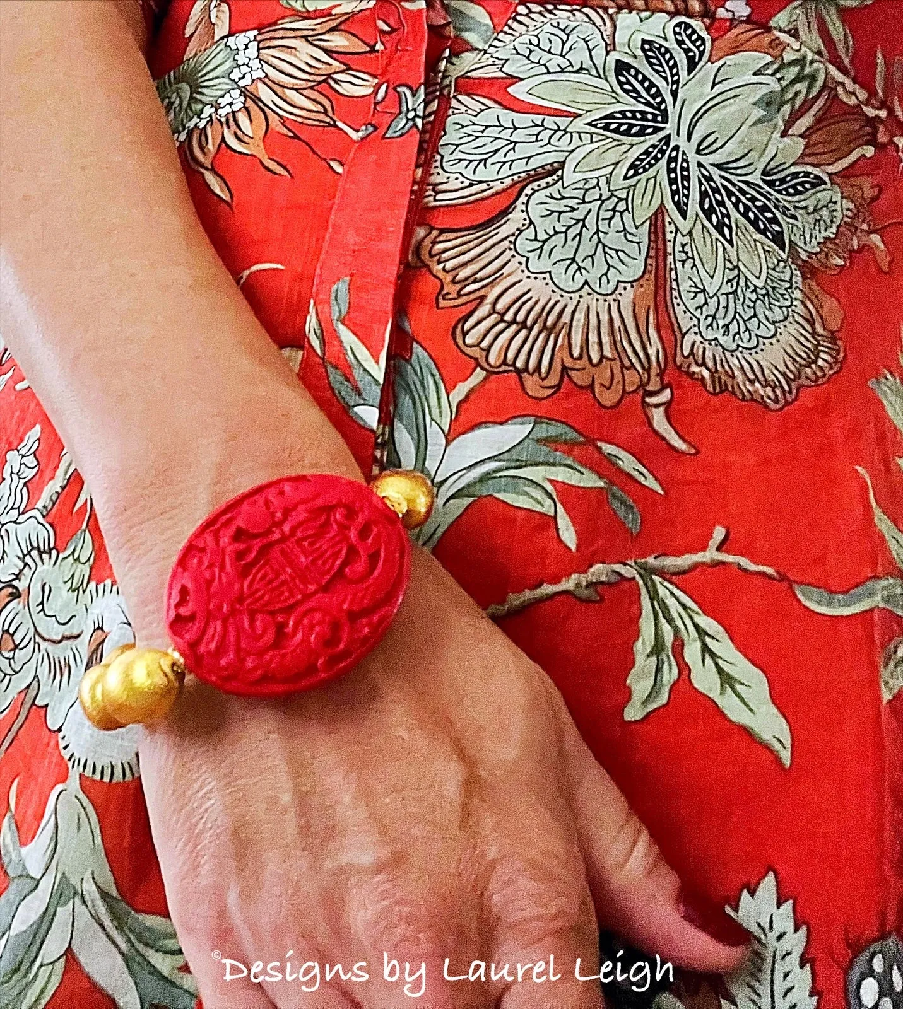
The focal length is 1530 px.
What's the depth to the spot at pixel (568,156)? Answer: Roughly 0.369 meters
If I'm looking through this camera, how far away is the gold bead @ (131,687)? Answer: Roughly 0.301 meters
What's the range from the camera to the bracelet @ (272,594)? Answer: Roughly 0.306 meters
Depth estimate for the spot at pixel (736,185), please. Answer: Roughly 0.372 meters
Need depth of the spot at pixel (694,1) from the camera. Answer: Roughly 0.385 meters
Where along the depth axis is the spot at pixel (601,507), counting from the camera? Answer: Roughly 0.340 meters
